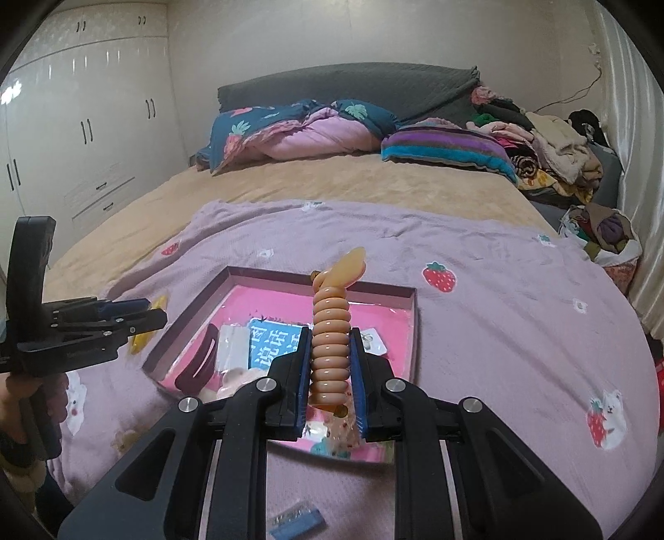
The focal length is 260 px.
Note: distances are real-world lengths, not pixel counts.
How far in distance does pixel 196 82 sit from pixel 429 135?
7.898 feet

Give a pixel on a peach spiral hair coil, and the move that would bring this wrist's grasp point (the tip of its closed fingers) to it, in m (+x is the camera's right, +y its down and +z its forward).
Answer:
[330,349], offset (-0.001, -0.002, -0.019)

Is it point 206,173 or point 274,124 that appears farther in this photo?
point 206,173

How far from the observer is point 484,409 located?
5.9 centimetres

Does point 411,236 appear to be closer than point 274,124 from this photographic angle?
Yes

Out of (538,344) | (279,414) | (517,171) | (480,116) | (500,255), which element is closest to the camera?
(279,414)

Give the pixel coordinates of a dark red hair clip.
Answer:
[199, 362]

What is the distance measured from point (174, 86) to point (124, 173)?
3.813 ft

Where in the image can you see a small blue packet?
(297, 519)

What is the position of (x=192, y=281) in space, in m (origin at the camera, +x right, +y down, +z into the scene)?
(-0.249, 0.016, 0.414)

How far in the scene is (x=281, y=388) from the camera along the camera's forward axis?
0.250 ft

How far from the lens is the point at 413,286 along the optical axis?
0.371 metres

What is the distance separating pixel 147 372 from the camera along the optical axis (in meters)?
0.237

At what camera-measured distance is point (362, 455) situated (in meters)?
0.170

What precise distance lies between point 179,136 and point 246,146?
6.197ft

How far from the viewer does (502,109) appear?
1107 mm

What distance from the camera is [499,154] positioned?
0.846 metres

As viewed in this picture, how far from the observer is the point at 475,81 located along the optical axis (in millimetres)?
1228

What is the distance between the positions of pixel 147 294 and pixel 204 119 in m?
2.517

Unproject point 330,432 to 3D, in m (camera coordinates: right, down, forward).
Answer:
(0.001, 0.137, 0.189)
